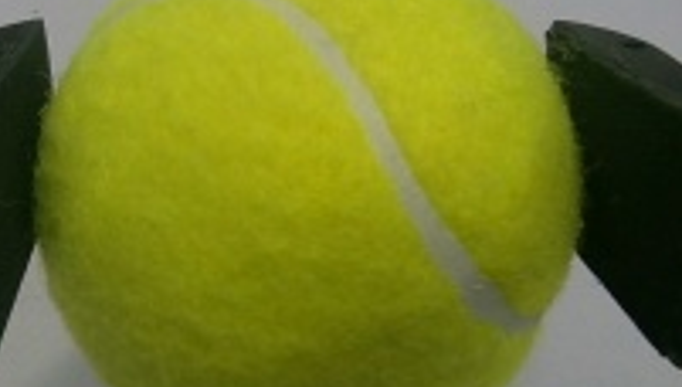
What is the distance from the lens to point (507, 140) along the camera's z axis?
0.282 feet

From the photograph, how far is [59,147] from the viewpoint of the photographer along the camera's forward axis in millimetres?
90

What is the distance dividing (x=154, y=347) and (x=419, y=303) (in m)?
0.031

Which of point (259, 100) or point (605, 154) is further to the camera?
point (605, 154)

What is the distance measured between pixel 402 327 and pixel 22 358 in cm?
11.1

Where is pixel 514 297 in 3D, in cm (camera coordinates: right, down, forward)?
(1.9, 1.2, 8.8)

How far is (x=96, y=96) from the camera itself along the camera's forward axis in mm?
86

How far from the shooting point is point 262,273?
0.079 meters

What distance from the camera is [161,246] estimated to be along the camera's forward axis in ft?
0.266

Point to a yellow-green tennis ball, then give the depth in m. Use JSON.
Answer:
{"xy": [276, 239], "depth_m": 0.078}

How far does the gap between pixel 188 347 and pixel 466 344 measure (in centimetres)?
3.2

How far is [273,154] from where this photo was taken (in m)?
0.078

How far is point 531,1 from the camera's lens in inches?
8.37

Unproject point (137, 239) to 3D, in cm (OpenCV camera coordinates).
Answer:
(-2.3, 0.5, 8.2)

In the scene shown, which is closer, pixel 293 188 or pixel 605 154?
pixel 293 188

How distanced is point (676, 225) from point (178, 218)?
57 mm

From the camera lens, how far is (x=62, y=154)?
0.089 m
